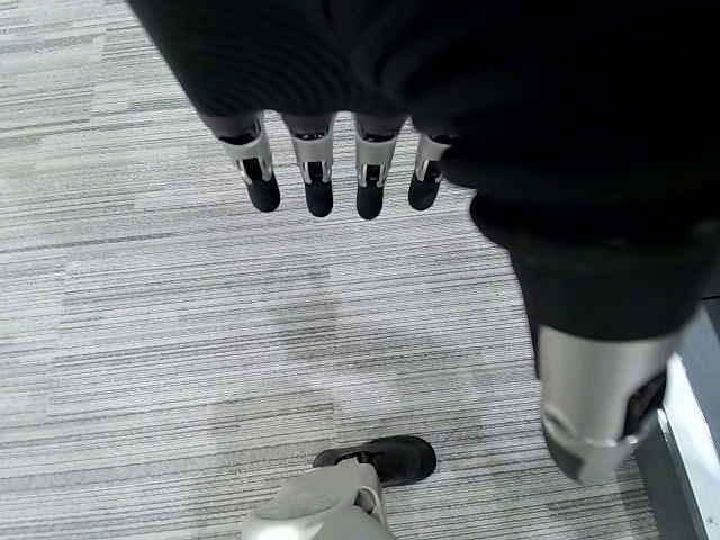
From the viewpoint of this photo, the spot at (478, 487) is 530 mm away.
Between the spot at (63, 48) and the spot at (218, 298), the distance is 748 mm.
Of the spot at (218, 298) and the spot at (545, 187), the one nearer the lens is the spot at (545, 187).
